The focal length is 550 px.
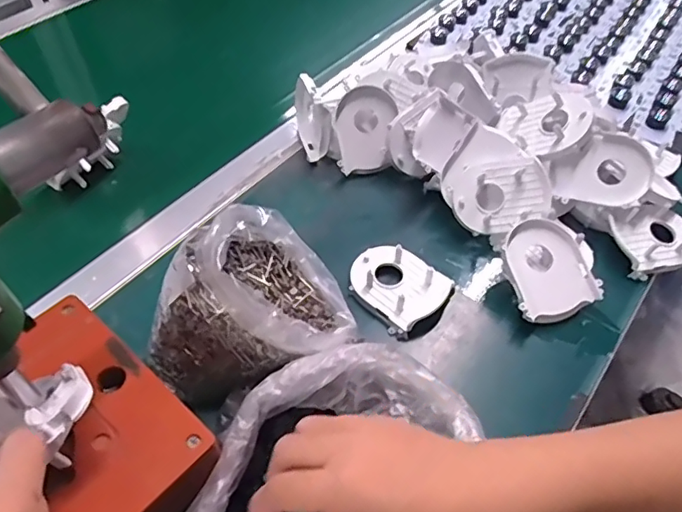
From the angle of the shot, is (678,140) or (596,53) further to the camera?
(596,53)

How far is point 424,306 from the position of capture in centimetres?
44.0

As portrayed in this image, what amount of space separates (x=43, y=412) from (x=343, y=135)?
0.349 metres

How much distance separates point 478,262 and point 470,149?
103 millimetres

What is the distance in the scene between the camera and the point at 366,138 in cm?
53.8

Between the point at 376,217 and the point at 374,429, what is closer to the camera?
the point at 374,429

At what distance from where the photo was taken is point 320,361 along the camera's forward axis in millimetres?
358

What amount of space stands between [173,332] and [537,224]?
300mm

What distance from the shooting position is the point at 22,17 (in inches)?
28.93

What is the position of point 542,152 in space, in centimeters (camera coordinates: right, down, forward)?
(18.2, -9.3, 49.5)

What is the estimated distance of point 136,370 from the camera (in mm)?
338

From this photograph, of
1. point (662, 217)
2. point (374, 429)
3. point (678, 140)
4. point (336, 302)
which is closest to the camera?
point (374, 429)

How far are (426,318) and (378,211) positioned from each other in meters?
0.142

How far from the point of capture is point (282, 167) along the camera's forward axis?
0.555 meters

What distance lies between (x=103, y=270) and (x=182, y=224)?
3.17 inches

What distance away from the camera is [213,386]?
1.242 ft

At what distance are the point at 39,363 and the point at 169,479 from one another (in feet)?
0.368

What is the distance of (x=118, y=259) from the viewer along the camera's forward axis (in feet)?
1.584

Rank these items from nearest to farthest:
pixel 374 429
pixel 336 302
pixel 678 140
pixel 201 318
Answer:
pixel 374 429, pixel 201 318, pixel 336 302, pixel 678 140

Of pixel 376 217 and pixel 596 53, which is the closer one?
pixel 376 217

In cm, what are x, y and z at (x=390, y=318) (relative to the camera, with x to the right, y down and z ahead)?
(4.0, 4.9, 43.7)

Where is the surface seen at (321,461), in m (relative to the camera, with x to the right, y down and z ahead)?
(-0.010, 0.103, 0.276)

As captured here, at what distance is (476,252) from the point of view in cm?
49.9
